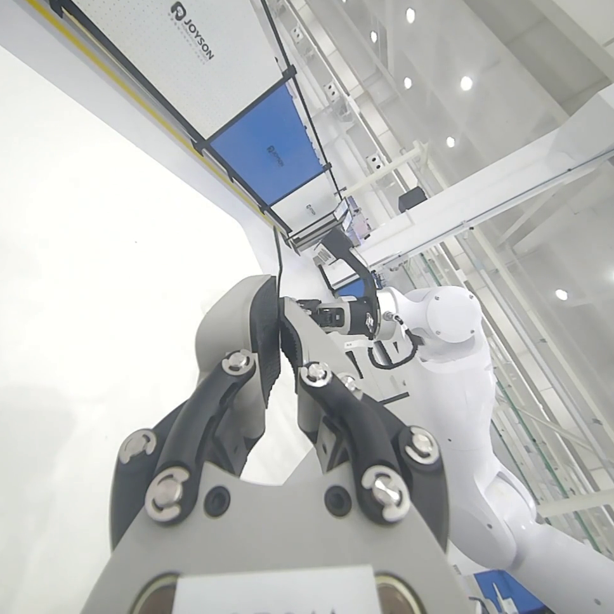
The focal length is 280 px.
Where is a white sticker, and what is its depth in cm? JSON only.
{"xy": [323, 589], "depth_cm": 4.8}
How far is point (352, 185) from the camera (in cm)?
433.1
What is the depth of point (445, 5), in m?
3.281
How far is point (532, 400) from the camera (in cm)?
424.8
